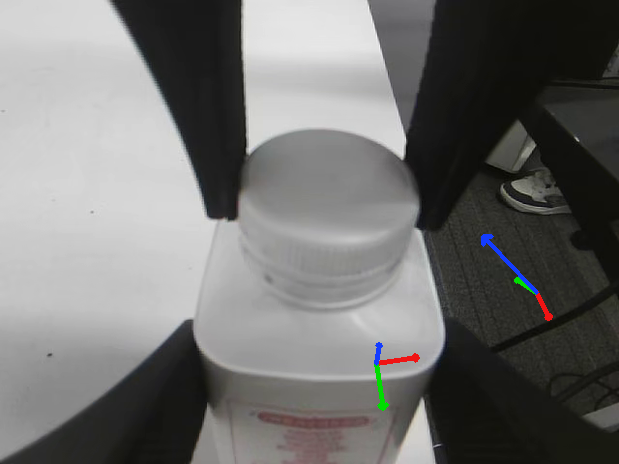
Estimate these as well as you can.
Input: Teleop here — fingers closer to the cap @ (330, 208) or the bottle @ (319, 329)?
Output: the bottle
